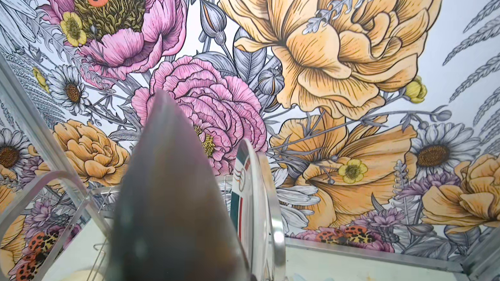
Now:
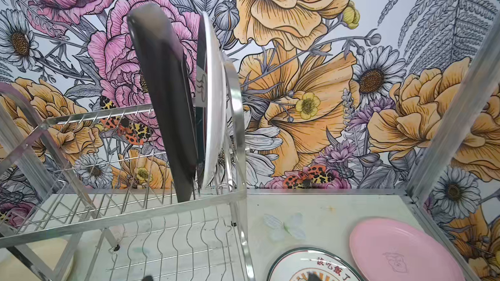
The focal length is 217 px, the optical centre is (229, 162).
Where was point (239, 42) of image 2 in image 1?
[281, 106]
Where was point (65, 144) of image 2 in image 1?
[106, 175]
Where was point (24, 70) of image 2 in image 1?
[75, 113]
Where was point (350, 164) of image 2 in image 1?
[396, 230]
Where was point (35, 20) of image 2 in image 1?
[87, 74]
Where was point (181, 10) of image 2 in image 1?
[223, 74]
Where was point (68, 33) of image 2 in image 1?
[115, 87]
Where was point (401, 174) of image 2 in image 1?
[459, 248]
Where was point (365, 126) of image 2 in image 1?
[420, 197]
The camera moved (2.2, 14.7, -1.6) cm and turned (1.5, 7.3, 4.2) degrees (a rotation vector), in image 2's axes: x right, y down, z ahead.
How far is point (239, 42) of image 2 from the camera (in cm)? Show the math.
Same point in image 1: (281, 106)
Lens distortion: small, but non-square pixels can throw off triangulation
Depth ≈ 48.1 cm
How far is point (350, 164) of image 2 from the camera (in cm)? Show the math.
Same point in image 1: (396, 230)
Lens distortion: small, but non-square pixels can throw off triangulation
Depth ≈ 63.3 cm
